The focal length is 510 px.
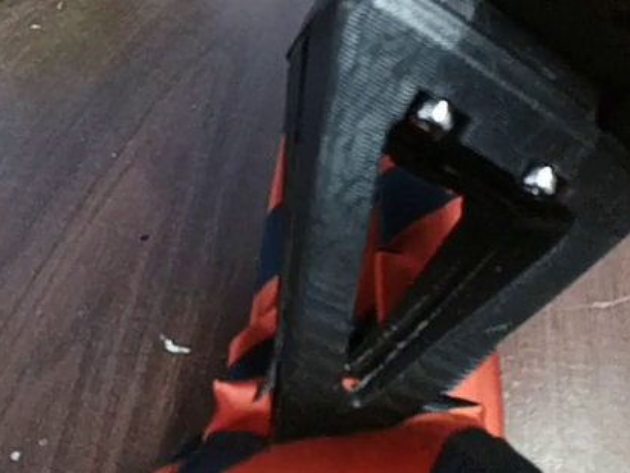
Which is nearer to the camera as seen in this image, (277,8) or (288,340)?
(288,340)

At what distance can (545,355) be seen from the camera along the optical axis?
12.7 centimetres

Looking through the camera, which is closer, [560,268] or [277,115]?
[560,268]

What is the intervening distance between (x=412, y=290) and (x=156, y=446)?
0.219ft

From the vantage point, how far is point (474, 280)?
8.9cm

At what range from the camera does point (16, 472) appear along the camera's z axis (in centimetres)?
9.9

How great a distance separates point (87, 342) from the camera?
4.80 inches

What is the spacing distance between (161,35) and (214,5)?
3.8cm

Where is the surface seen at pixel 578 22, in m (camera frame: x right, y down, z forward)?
(0.035, -0.028, 0.057)

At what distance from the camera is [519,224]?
3.51 inches

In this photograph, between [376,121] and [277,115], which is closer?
[376,121]

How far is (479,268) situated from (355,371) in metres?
0.030

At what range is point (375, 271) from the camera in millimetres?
105

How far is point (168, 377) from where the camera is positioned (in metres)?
0.118

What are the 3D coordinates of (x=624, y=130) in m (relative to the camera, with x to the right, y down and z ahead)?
(0.048, -0.016, 0.068)

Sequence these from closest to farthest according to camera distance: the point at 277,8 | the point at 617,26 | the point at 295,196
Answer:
1. the point at 617,26
2. the point at 295,196
3. the point at 277,8

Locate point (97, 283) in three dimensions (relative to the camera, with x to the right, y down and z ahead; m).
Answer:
(-0.060, 0.014, 0.133)

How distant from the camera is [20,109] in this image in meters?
0.179

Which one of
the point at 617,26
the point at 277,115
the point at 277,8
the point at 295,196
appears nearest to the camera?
the point at 617,26

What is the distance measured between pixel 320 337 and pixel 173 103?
0.133 m

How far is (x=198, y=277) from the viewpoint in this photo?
0.137m

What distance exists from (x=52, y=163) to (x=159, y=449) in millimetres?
106
